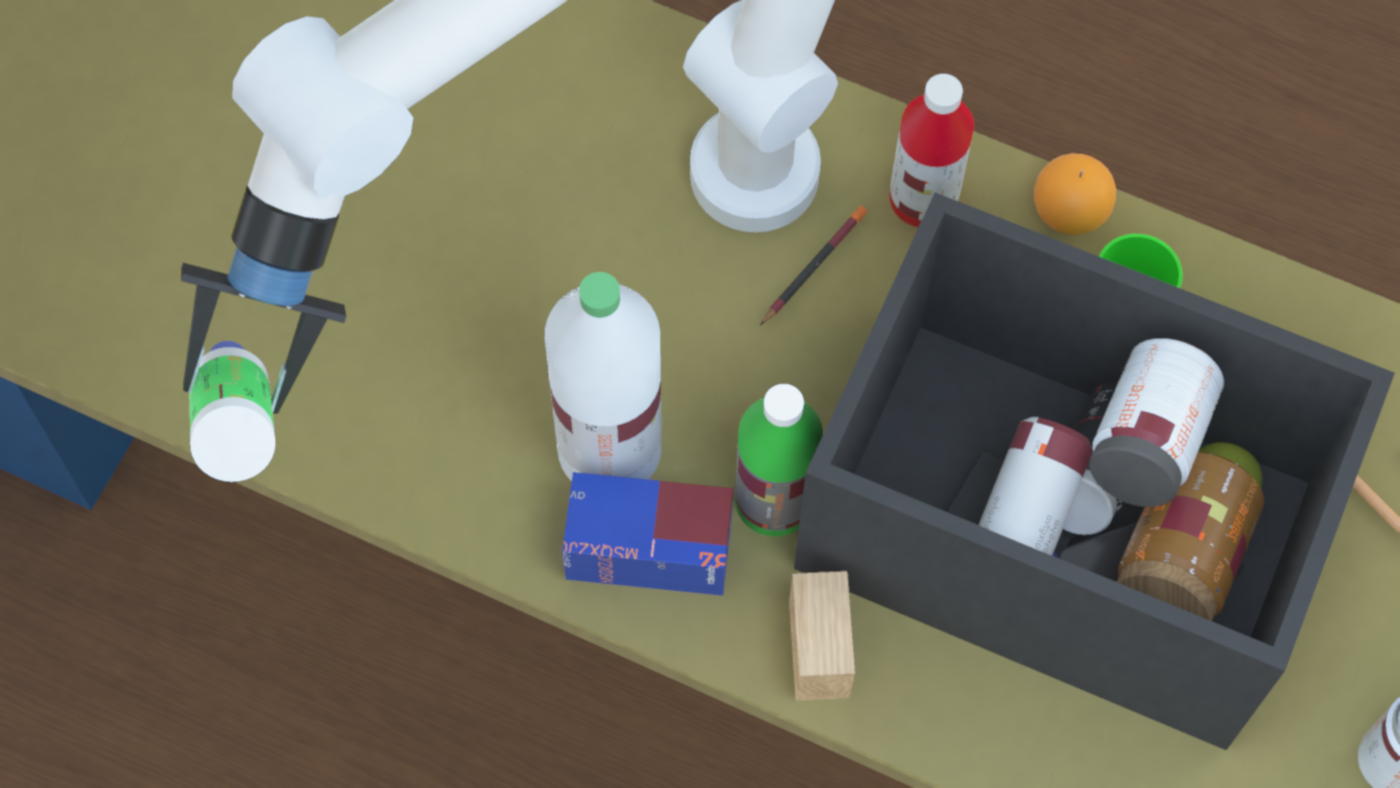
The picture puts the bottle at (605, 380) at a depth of 196 cm.
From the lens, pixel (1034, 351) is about 218 cm away.
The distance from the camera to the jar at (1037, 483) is 201 cm.
